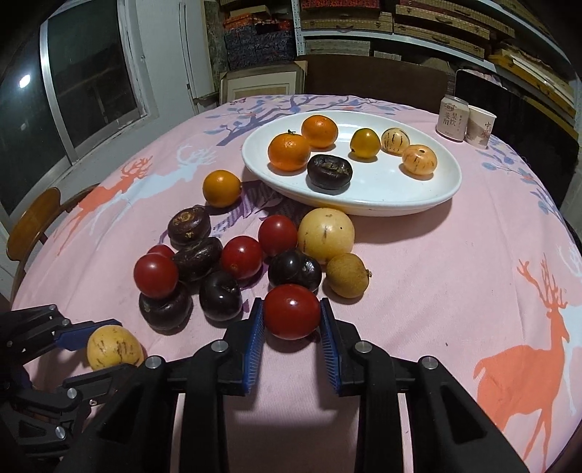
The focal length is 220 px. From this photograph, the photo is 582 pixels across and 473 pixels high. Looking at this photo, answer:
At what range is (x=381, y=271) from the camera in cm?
15.5

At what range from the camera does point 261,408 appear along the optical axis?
10.1 cm

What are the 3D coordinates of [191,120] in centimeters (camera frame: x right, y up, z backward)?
(-25.9, 32.6, -46.6)

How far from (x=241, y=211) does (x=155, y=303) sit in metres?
0.122

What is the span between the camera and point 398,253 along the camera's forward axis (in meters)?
0.165

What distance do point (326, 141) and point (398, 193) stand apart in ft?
0.380

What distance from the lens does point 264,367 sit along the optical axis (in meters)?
0.118

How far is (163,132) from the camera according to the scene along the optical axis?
112.3 centimetres

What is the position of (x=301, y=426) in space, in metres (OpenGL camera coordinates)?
(0.004, -0.096, -0.092)

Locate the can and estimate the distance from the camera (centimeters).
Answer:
(453, 117), 29.9 centimeters

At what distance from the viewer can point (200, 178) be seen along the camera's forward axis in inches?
10.55

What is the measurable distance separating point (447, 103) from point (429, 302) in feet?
1.361

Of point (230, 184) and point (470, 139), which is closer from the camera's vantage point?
point (230, 184)

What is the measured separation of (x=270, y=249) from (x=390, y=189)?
0.141m

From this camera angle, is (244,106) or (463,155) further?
(244,106)

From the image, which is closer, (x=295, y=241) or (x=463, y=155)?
(x=295, y=241)

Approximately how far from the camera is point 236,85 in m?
1.218

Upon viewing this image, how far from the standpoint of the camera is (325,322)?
102mm
